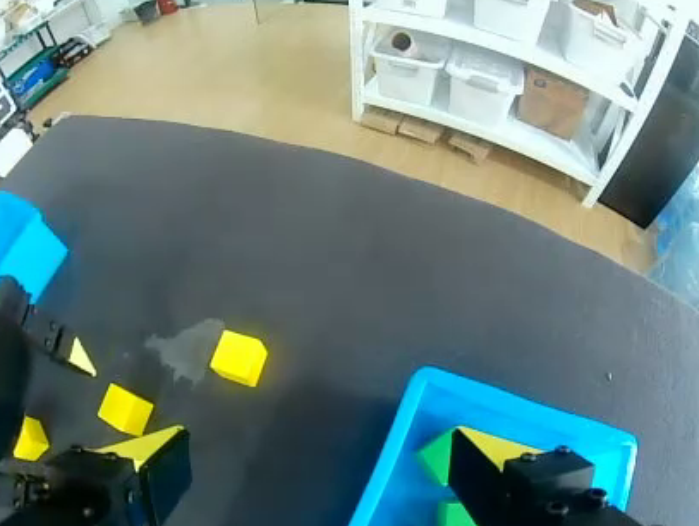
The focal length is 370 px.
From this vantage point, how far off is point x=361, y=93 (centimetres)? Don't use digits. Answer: One hundred forty-five centimetres.
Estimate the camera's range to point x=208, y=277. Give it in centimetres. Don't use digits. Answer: Thirty-one centimetres.
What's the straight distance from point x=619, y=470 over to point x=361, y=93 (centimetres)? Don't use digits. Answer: One hundred fifty-six centimetres.
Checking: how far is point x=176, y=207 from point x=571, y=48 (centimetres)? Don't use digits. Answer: One hundred twenty-eight centimetres.
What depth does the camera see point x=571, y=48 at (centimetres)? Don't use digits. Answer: Ninety centimetres.
